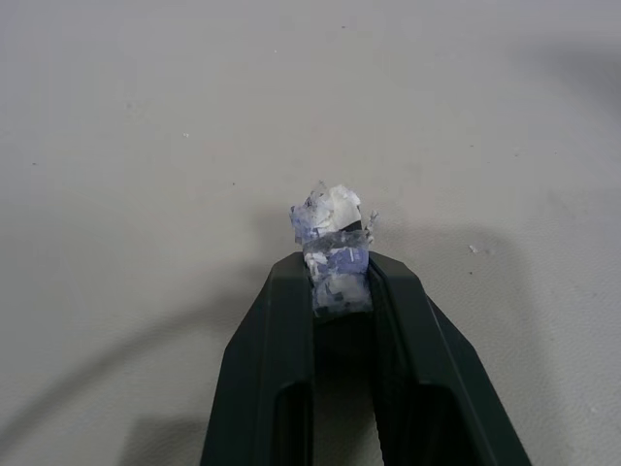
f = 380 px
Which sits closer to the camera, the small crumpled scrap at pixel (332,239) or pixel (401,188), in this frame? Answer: small crumpled scrap at pixel (332,239)
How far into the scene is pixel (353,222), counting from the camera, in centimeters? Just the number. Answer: 9.2
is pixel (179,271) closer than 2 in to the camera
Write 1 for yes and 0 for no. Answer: 0
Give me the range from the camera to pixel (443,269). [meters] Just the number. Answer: 0.108
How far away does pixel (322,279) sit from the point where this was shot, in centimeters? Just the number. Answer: 8.3
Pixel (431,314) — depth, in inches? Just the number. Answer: 2.7
